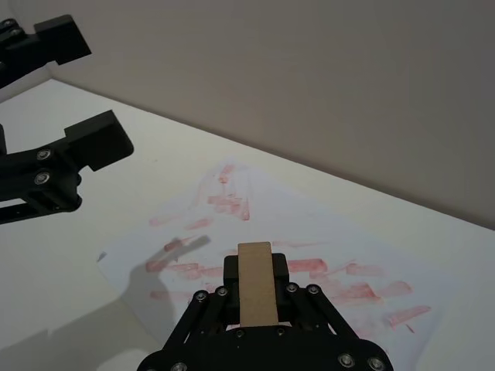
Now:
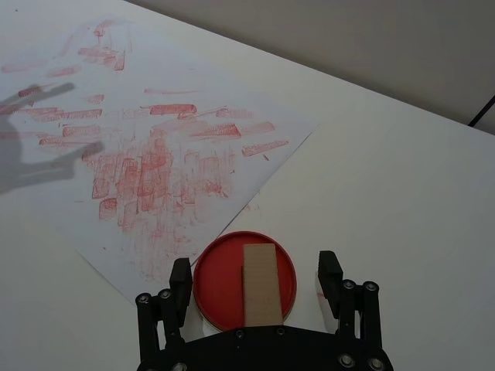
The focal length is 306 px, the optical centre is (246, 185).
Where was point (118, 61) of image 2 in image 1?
[243, 209]
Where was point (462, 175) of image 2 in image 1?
out of view
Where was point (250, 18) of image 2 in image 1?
[366, 163]
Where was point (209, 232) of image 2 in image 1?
out of view
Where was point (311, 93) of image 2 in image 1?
[443, 244]
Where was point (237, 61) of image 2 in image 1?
[357, 206]
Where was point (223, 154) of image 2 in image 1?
[363, 322]
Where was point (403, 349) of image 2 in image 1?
out of view
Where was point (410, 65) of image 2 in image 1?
out of view
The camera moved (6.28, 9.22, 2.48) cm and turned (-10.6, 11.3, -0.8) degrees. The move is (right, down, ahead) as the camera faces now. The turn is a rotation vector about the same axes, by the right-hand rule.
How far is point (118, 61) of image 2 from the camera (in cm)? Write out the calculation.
Same point in image 1: (243, 209)
Lens distortion: small
Without the rotation = (243, 209) rotated by (10.6, -11.3, 0.8) degrees = (182, 151)
Shift in y = 151 - 61 = 90 px
Pixels from centre = 151 - 185 = -34 px
Depth = (focal length × move down - pixels from centre × move ahead) / shift = (306 × 9.22 - (-34) × 2.48) / 90 = (2821.32 - (-84.32)) / 90 = 2905.64 / 90 = 32.3 cm
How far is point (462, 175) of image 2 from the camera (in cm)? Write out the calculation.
Same point in image 1: out of view, so can't triangulate
Depth ≈ 25.6 cm
